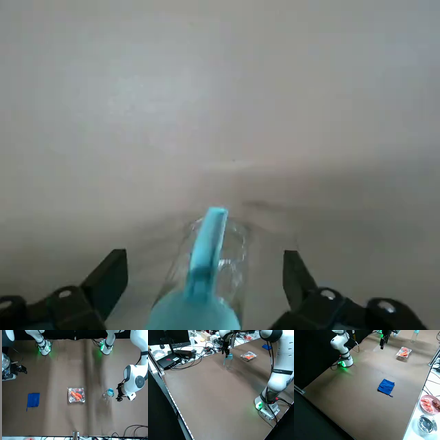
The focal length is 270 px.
The bottle at pixel (225, 256) has a depth from the camera of 33.9 centimetres.
Seen from the camera, pixel (92, 242) lies at a depth of 35.2 centimetres.
Pixel (225, 69) and the bottle at pixel (225, 256) sit about 22.9 centimetres from each other.
